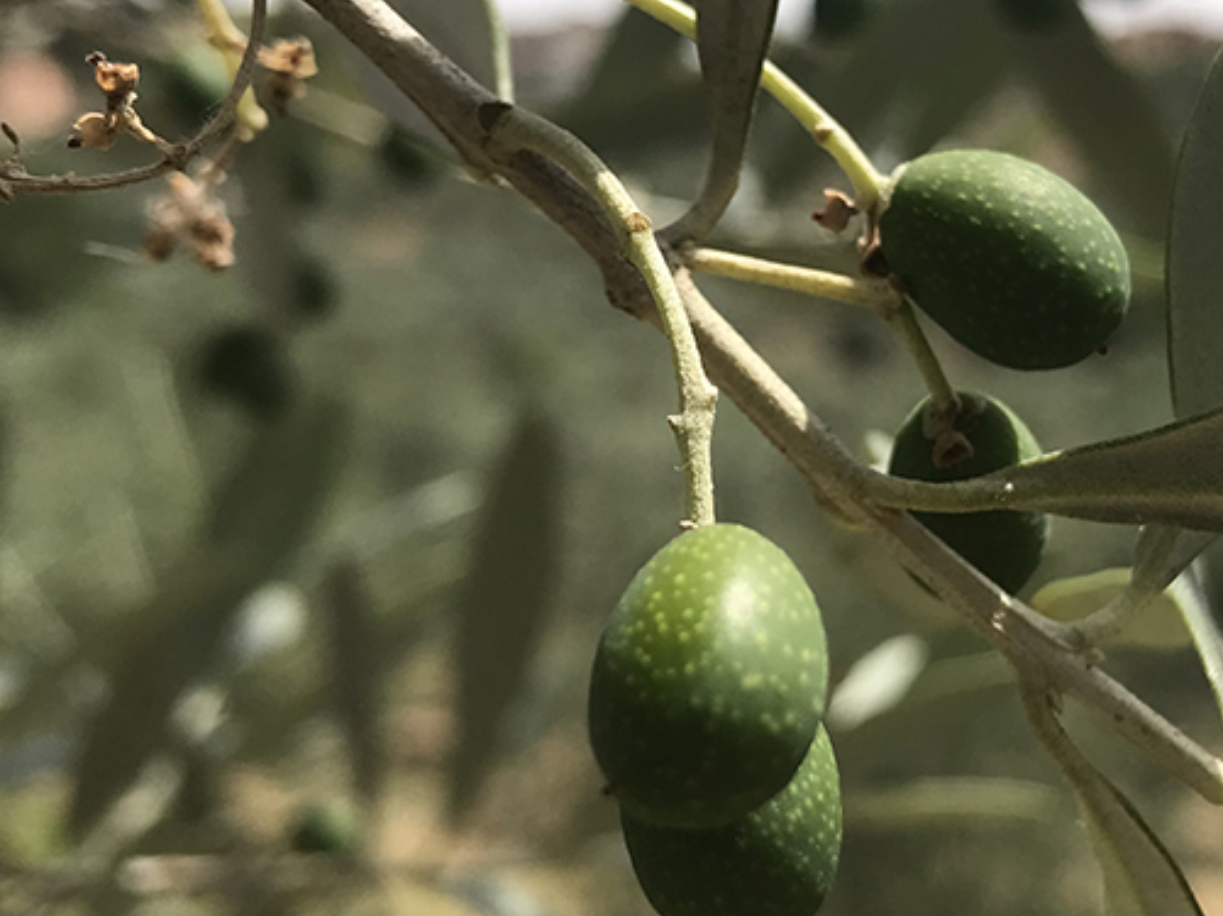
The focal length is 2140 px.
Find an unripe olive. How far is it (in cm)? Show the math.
Location: (709, 680)
Edges: (667, 821), (748, 528)
Apparent size = sqrt((748 - 667)^2 + (821 - 528)^2) = 304 px
Real size ≈ 1.7 cm
Depth = focal length * real size / apparent size = 2140 * 1.7 / 304 = 12.0 cm
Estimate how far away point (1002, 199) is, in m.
0.14
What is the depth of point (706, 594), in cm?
12.0
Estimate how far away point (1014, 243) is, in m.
0.14
